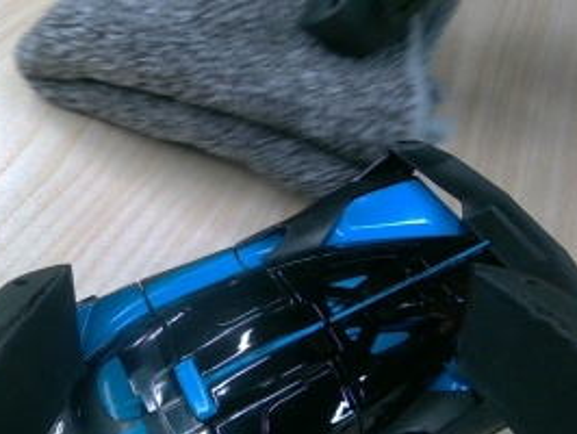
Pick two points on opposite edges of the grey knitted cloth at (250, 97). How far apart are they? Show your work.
Real span ≈ 12.8 cm
Edges: (46, 97), (432, 97)
Span in pixels = 432 − 46 = 386 px
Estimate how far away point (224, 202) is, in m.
0.152
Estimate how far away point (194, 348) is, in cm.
9.2
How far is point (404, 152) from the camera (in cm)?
11.9
